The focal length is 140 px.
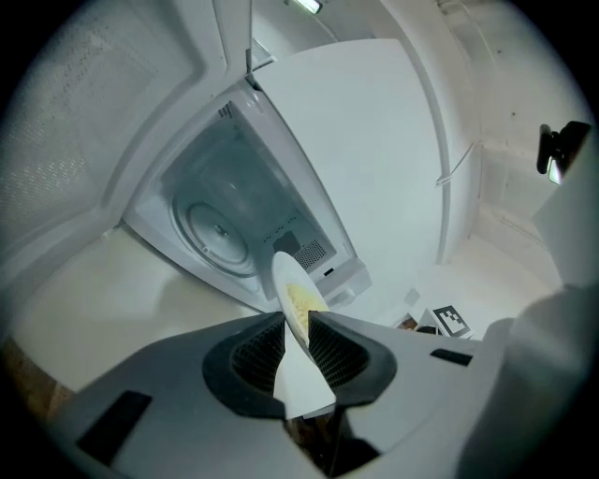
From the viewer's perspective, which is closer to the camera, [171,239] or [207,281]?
[171,239]

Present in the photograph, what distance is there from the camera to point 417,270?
1.292 meters

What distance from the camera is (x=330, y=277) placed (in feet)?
0.937

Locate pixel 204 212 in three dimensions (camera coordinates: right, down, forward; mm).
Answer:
(-212, -65, 282)

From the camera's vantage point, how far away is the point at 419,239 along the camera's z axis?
1013 mm

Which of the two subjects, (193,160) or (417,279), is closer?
(193,160)

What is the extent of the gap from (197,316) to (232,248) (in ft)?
0.532

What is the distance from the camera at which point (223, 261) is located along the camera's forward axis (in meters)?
0.241

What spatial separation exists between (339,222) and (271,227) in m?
0.298

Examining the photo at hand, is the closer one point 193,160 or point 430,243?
point 193,160

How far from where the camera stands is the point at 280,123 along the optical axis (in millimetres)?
130

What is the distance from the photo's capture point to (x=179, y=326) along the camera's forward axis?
139 mm

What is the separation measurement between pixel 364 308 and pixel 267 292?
1326 mm

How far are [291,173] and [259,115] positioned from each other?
7.7 centimetres

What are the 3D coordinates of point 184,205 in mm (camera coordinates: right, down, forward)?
(-218, -70, 224)

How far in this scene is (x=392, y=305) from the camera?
4.951 feet

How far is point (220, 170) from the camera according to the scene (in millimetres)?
342
